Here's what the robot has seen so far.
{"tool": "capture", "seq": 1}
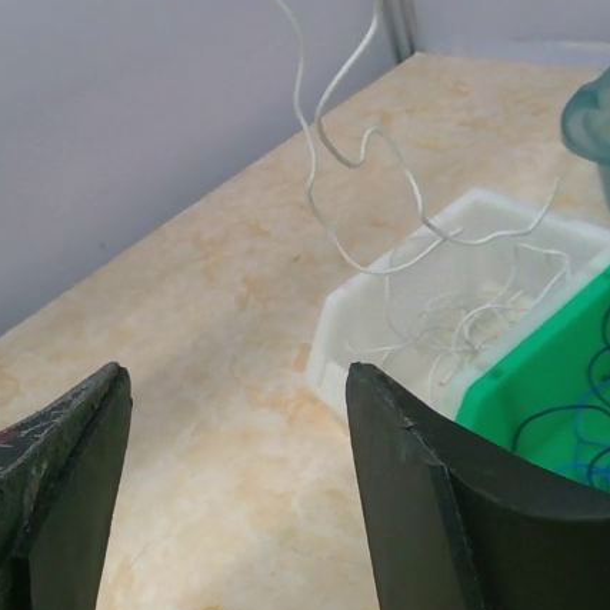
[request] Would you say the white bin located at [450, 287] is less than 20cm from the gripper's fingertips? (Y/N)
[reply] N.
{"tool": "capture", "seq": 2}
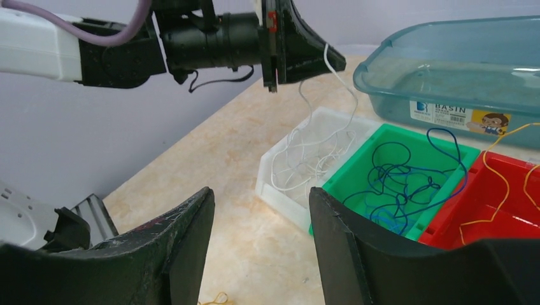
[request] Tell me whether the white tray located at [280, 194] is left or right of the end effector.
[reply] Right, I think.
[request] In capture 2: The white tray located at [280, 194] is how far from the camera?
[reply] 41cm, roughly.
